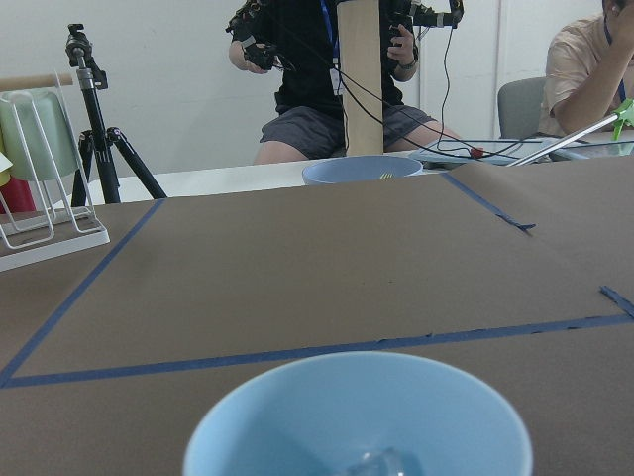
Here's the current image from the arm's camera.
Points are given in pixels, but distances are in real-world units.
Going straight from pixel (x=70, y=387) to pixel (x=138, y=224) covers 12 inches.
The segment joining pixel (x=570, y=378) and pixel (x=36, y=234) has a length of 21 inches.
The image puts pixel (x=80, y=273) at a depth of 17 inches.
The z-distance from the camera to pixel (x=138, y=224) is 22 inches.
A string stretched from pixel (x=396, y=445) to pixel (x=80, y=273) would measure 14 inches.
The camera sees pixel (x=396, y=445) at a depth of 8 inches.
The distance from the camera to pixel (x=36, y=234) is 21 inches.
